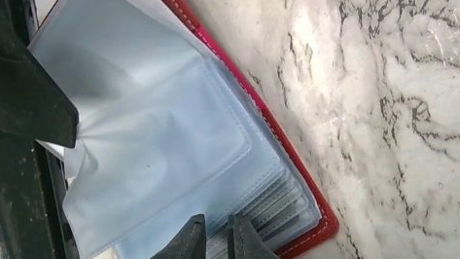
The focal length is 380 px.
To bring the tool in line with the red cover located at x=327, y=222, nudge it right.
